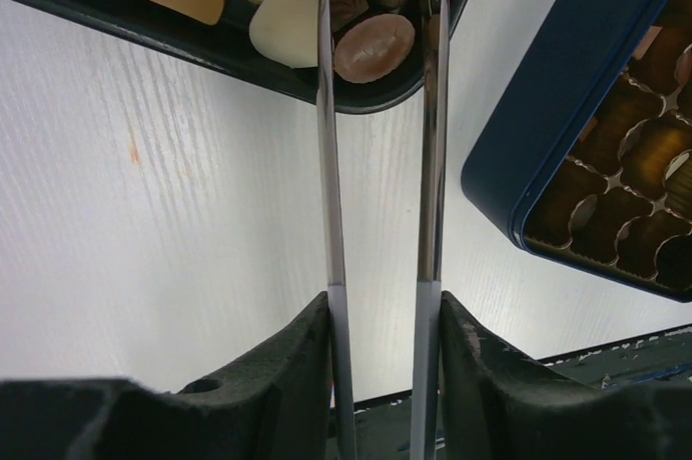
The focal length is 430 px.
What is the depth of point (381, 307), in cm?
28.2
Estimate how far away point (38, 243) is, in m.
0.20
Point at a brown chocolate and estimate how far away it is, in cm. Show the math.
Location: (374, 47)
Opposite edges: (358, 24), (390, 72)
Size in the image = √((390 − 358)² + (72 − 24)²) = 58 px
Real size ≈ 2.3 cm
Depth = focal length × real size / size in the image = 430 × 2.3 / 58 = 17.1 cm
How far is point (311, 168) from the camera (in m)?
0.22
